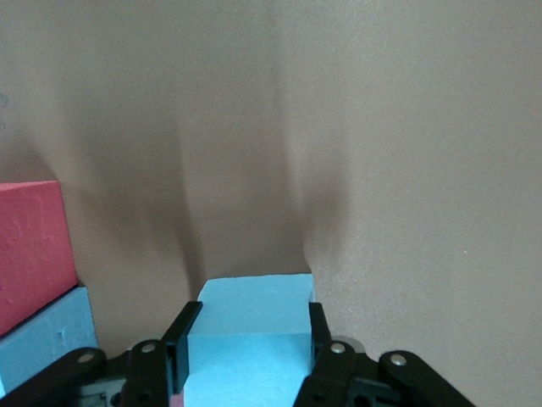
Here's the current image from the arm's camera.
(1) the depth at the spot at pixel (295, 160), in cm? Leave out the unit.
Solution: 17.0
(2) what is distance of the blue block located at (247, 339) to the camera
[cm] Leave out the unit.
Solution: 12.7
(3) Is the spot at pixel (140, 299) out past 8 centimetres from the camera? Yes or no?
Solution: yes
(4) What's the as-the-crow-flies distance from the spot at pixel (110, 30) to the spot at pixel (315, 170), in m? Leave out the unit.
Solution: 0.125
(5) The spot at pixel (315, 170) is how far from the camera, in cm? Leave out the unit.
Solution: 17.1
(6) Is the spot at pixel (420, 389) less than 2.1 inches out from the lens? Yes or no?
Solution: no
